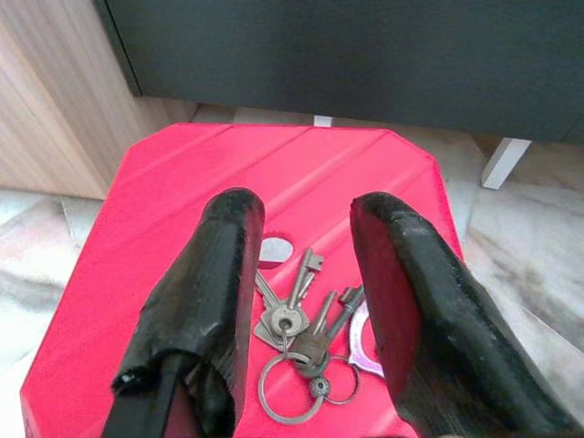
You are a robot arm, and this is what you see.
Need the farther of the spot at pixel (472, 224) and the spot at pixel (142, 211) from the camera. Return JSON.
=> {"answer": "spot at pixel (472, 224)"}
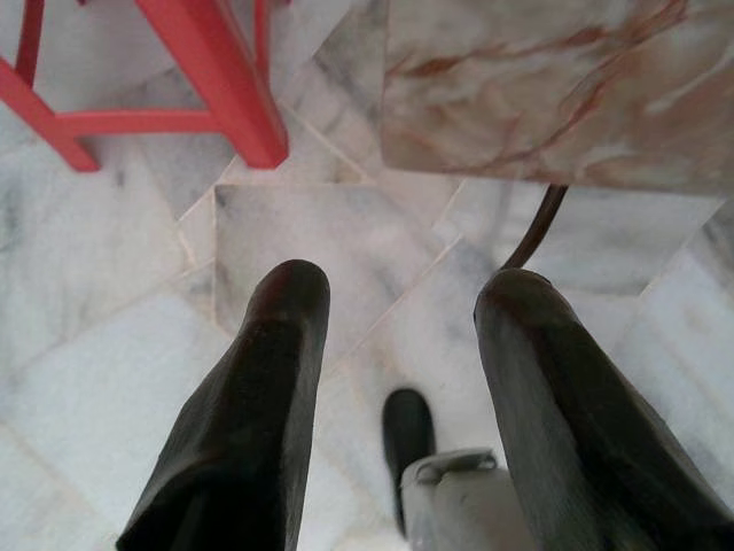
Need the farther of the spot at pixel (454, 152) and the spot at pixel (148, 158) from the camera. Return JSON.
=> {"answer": "spot at pixel (148, 158)"}
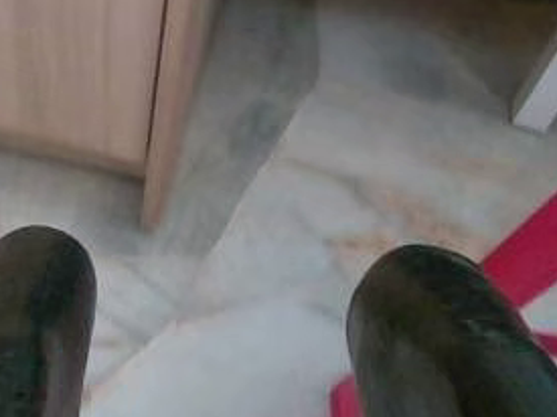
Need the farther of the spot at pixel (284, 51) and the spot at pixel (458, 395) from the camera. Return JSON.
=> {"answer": "spot at pixel (284, 51)"}
